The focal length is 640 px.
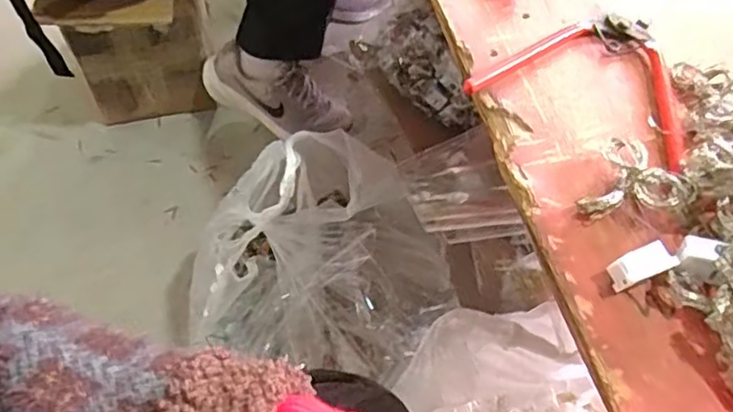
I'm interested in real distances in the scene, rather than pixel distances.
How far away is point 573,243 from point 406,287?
51.8 centimetres

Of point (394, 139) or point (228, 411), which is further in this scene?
point (394, 139)

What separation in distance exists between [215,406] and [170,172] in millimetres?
874

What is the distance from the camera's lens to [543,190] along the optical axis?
1.130ft

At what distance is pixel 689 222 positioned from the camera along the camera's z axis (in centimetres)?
33.0

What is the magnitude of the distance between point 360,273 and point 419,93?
23.9 centimetres

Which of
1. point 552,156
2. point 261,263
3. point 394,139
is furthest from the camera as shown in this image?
point 394,139

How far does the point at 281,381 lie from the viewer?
0.250 meters

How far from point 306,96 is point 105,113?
14.44 inches

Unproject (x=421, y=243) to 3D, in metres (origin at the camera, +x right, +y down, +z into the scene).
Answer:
(0.071, 0.049, 0.830)

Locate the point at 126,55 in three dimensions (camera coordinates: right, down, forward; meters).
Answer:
(-0.379, -0.238, 1.004)

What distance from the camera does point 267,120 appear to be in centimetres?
104.1

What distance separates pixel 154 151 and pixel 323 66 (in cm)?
33.5

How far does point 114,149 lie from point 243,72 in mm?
269

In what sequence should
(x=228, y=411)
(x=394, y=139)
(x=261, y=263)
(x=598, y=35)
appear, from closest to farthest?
(x=228, y=411) → (x=598, y=35) → (x=261, y=263) → (x=394, y=139)

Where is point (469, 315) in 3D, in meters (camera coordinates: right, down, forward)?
(0.087, 0.092, 0.540)

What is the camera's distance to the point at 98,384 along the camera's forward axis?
0.807ft

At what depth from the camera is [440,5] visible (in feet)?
1.421

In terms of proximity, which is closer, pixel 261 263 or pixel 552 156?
pixel 552 156

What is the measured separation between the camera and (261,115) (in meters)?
1.040

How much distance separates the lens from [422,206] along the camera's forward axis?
25.75 inches

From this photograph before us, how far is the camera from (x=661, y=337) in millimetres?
298

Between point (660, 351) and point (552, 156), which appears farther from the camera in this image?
point (552, 156)
